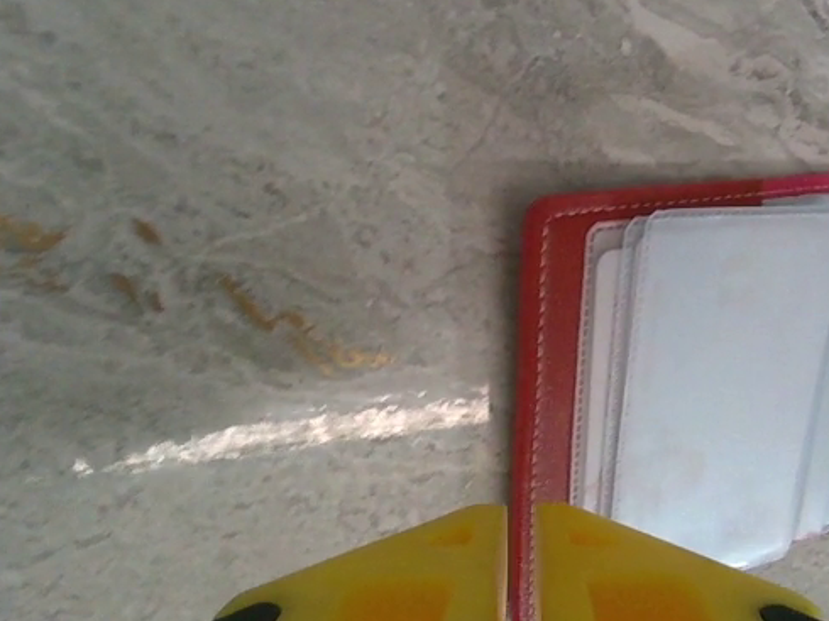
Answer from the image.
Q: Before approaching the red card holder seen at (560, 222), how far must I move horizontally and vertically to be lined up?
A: right 0.7 centimetres and up 3.1 centimetres
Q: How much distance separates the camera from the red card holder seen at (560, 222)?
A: about 12.0 centimetres
